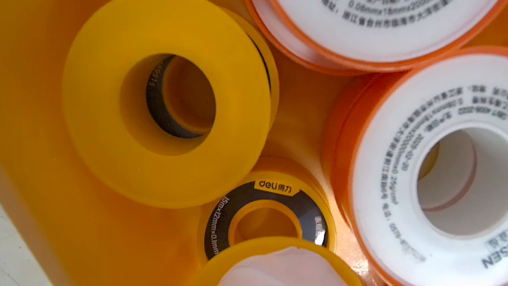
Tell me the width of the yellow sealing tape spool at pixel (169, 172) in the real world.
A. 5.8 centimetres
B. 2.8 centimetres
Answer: A
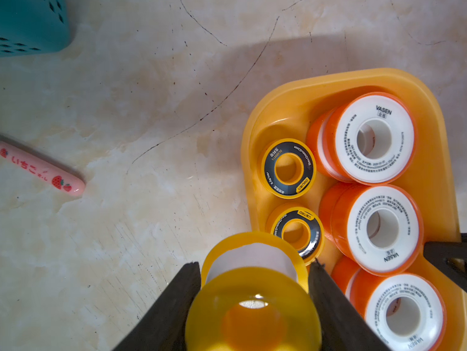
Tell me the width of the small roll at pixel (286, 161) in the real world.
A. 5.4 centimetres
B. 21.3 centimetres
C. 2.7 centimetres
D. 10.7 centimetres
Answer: A
